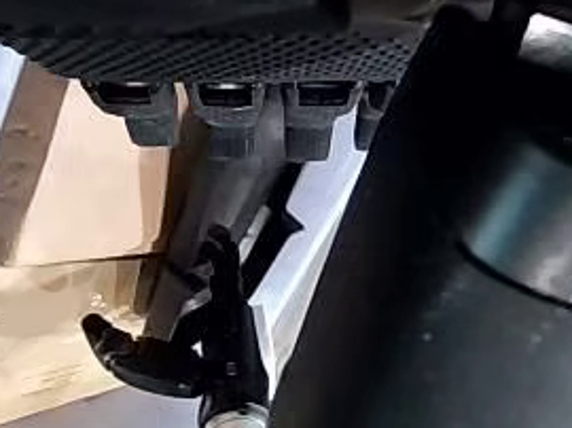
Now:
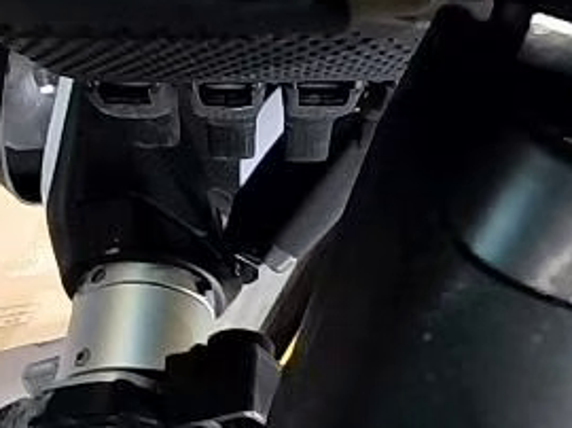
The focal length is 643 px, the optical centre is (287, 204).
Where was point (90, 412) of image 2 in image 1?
moved
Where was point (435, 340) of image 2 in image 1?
on the gripper
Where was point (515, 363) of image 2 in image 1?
on the gripper
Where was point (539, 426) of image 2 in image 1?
on the gripper
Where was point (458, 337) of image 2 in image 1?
on the gripper
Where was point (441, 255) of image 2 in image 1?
on the gripper
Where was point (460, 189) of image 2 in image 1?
on the gripper
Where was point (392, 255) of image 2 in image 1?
on the gripper
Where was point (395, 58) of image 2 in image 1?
on the gripper
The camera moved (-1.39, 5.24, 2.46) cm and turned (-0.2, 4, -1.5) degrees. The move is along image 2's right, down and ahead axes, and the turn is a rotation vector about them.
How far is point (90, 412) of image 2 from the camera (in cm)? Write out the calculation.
Same point in image 1: it moved, so can't triangulate
Depth ≈ 21.6 cm
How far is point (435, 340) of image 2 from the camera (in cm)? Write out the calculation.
Same point in image 1: it moves with the camera, so can't triangulate
Depth ≈ 6.5 cm
